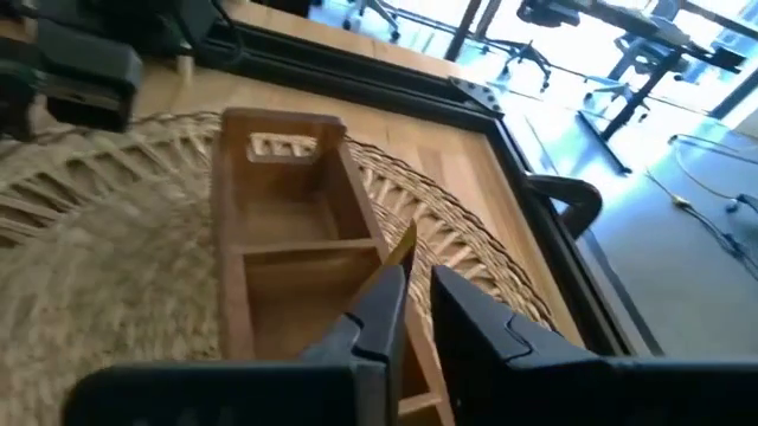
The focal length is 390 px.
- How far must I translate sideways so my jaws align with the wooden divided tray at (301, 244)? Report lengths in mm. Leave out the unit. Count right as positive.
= -51
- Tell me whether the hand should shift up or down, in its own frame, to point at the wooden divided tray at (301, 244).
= down
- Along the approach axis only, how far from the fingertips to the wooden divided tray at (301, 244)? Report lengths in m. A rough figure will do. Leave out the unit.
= 0.07
